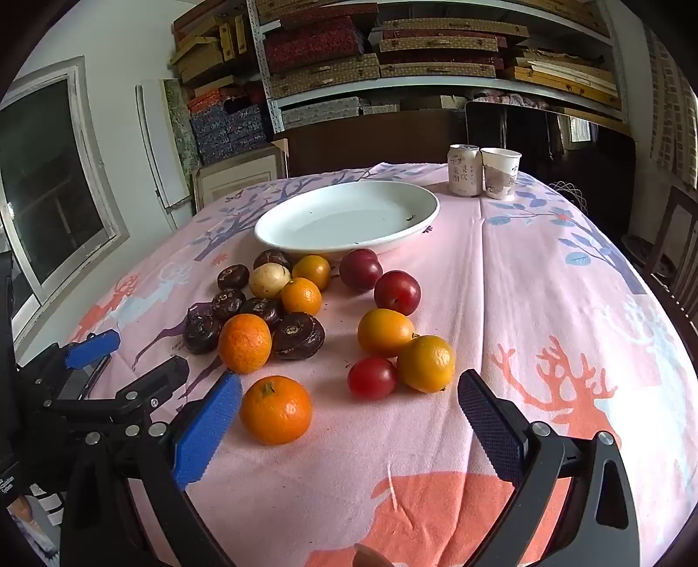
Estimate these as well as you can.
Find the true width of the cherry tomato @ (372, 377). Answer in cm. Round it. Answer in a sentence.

It's about 3cm across.

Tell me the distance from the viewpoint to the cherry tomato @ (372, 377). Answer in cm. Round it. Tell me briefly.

About 16cm.

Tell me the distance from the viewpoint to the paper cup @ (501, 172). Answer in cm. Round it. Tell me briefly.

36cm from the camera.

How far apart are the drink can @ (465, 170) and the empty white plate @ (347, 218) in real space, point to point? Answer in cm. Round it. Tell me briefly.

About 22cm.

